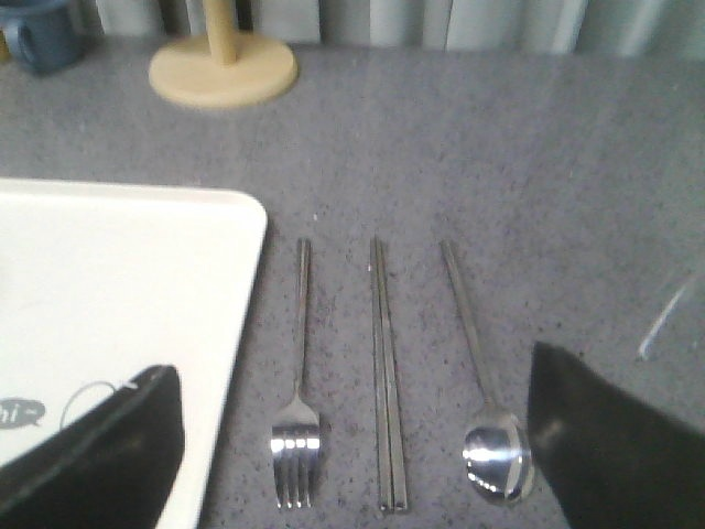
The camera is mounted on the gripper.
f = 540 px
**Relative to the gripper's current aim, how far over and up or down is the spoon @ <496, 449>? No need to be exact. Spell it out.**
right seven centimetres, down thirteen centimetres

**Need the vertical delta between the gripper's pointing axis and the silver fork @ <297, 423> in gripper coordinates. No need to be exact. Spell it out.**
down twelve centimetres

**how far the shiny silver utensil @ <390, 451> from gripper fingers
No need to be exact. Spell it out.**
eighteen centimetres

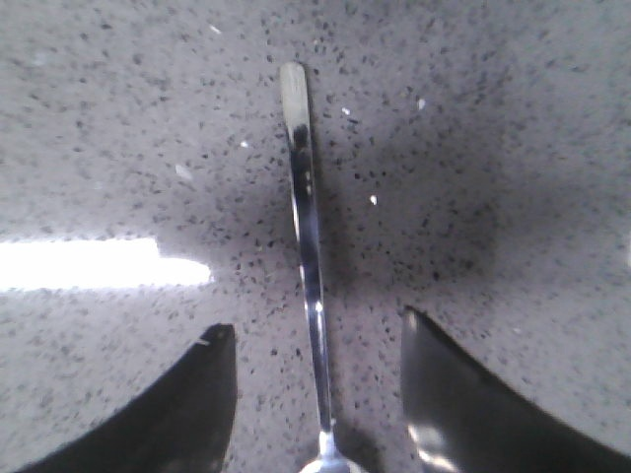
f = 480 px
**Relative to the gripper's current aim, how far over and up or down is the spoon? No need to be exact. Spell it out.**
left one centimetre, up two centimetres

